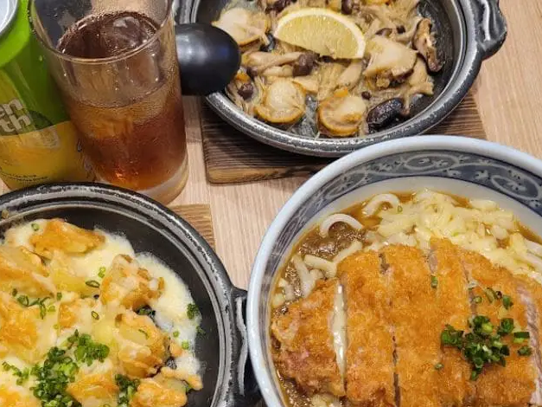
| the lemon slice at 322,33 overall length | 0.065 m |
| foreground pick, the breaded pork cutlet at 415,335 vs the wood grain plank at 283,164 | The breaded pork cutlet |
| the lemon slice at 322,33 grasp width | 0.032 m |
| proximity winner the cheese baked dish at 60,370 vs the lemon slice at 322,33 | The cheese baked dish |
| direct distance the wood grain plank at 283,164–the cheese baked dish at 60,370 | 0.201 m |
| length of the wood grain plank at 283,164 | 0.186 m |
